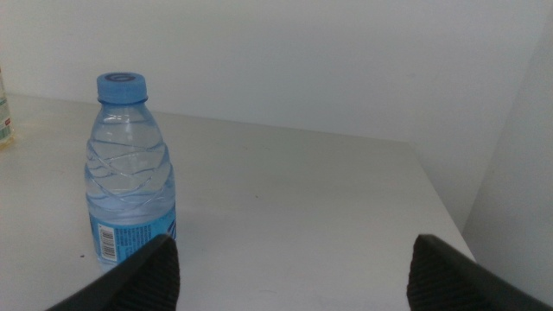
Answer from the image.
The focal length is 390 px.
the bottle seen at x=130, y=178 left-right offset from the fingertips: Left by 11.2 centimeters
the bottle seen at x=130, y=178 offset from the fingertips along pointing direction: 15.6 centimeters
